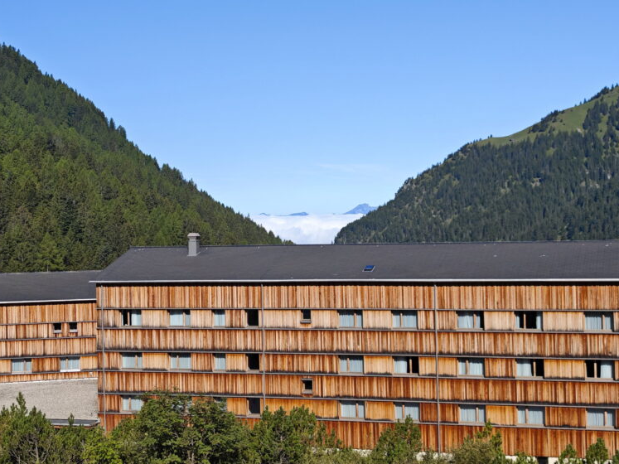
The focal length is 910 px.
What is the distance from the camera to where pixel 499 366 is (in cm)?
5934

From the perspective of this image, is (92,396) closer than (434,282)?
No

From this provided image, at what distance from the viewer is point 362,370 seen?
6180 centimetres

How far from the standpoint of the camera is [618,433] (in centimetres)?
5714

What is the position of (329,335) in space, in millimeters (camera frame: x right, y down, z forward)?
(1361, 7090, 62392)

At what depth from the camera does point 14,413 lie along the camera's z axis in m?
49.6

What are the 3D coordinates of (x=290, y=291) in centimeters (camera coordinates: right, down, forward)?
(-133, 412, 6300)

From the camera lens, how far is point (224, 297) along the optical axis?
64.2 metres

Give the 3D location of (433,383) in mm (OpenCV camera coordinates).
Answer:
(8238, 10033, 60453)

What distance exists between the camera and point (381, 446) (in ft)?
158

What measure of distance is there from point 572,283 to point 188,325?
87.1 feet

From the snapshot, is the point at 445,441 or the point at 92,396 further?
the point at 92,396

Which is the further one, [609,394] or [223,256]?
[223,256]

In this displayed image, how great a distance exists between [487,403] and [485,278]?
8.16 m

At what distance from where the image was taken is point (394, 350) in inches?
2411

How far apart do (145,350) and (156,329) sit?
175 cm

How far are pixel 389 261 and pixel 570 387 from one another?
14.5 metres

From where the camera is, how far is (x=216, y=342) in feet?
211

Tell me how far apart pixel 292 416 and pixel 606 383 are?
21611 millimetres

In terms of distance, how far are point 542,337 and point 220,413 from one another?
22.7 metres

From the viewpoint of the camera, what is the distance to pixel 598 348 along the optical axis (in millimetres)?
57540
